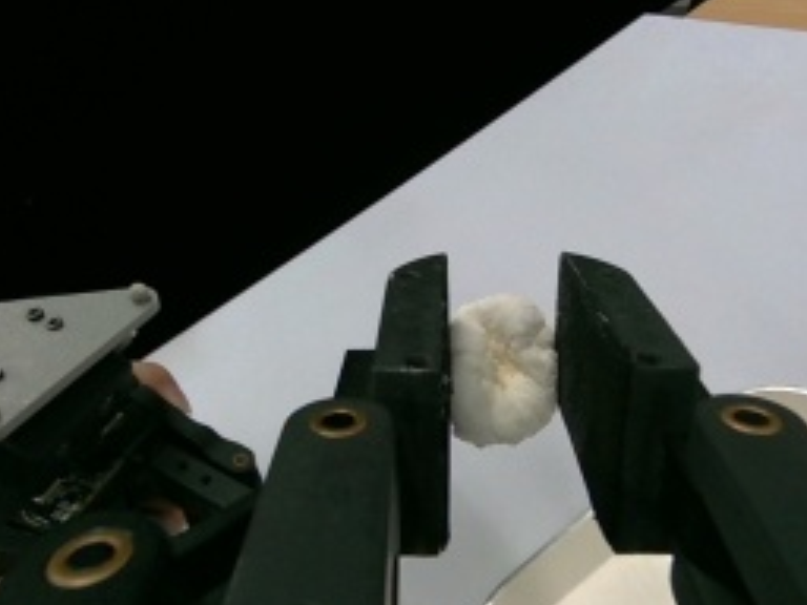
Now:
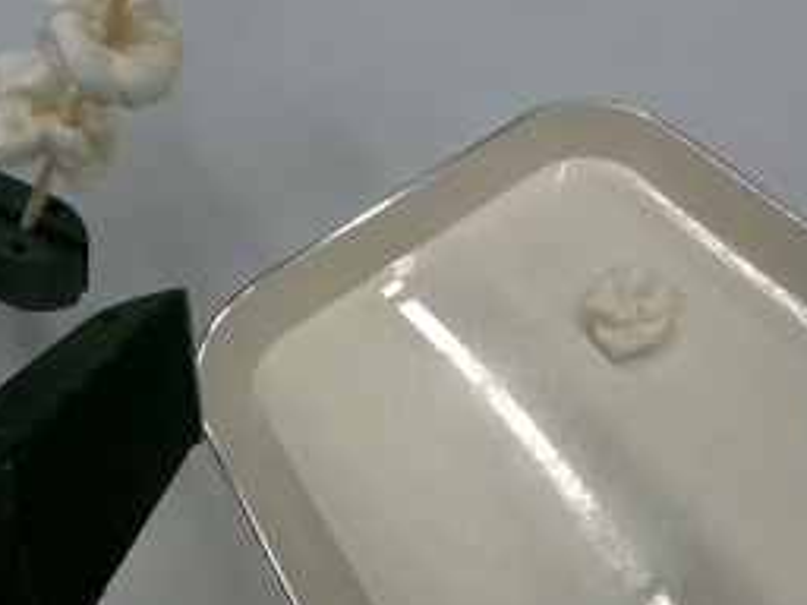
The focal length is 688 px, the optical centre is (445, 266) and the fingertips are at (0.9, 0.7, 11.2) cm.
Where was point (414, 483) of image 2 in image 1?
out of view
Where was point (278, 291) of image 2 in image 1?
[520, 594]
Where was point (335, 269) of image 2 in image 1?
[562, 572]
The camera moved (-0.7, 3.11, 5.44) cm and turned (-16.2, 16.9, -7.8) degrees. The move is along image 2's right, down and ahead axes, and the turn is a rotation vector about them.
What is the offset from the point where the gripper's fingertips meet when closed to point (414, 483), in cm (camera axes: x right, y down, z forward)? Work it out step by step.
Match in image 1: out of view, so can't triangulate
Depth ≈ 16.5 cm
Right of the camera = (x − centre x) × depth ÷ focal length = (414 − 445) × 16.5 ÷ 688 = -0.7 cm
Down from the camera = (y − centre y) × depth ÷ focal length = (483 − 266) × 16.5 ÷ 688 = 5.2 cm
Offset = (right, down, depth) − fingertips = (-0.7, 5.2, 16.5) − (0.9, 0.7, 11.2) = (-1.6, 4.5, 5.3) cm
Between the fingers? no
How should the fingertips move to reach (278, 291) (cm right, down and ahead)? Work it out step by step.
Match in image 1: (520, 594)
Lens distortion: small
With the camera's turn undone = (520, 594) rotated by (16.2, -16.9, 7.8) degrees = (287, 375)
Parallax in y = 375 − 291 = 84 px
Pixels from centre = 375 − 266 = 109 px
Depth = (focal length × move down − pixels from centre × move ahead) ÷ parallax = (688 × 3.11 − 109 × 5.44) ÷ 84 = (2139.68 − 592.96) ÷ 84 = 1546.72 ÷ 84 = 18.4 cm
Right of the camera = (x − centre x) × depth ÷ focal length = (278 − 445) × 18.4 ÷ 688 = -4.5 cm
Down from the camera = (y − centre y) × depth ÷ focal length = (291 − 266) × 18.4 ÷ 688 = 0.7 cm
Offset = (right, down, depth) − fingertips = (-4.5, 0.7, 18.4) − (0.9, 0.7, 11.2) = (-5.4, 0.0, 7.2) cm
Between the fingers? no
